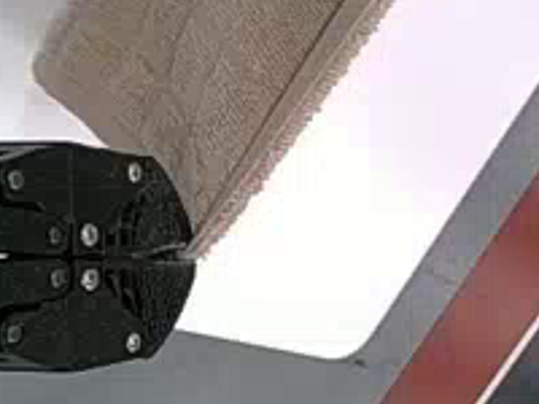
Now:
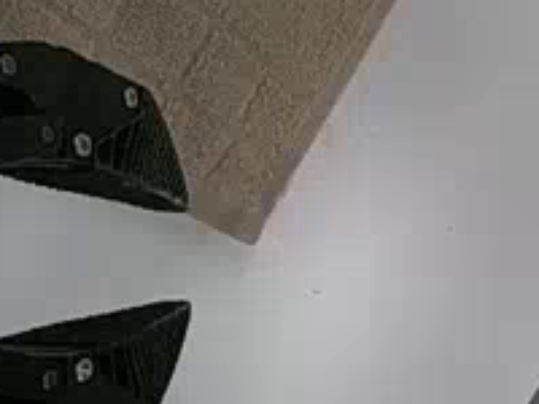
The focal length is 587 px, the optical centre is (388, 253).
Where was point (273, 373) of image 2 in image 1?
[215, 283]
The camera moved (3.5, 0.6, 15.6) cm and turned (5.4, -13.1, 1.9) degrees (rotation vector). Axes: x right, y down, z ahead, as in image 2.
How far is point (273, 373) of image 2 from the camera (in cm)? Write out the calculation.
Match in image 1: (215, 283)
Lens distortion: small
Corrected for the turn = (215, 283) rotated by (-5.4, 13.1, -1.9) degrees = (355, 340)
Parallax in x = 355 - 273 = 82 px
Pixels from centre = 355 - 388 = -33 px
Depth = (focal length · move right - pixels from centre · move ahead) / parallax = (587 · 3.5 - (-33) · 15.6) / 82 = (2054.5 - (-514.8)) / 82 = 2569.3 / 82 = 31.3 cm
